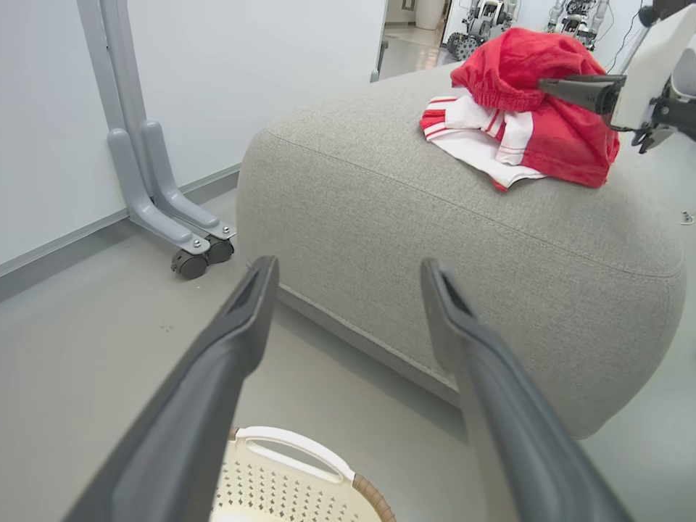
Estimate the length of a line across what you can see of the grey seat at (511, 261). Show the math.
Real size ≈ 51.7 cm
Edges: (251, 142), (674, 335)
Apparent size = √((674 - 251)² + (335 - 142)²) = 465 px
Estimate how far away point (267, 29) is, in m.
0.82
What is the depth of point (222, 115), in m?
0.81
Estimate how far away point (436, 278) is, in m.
0.10
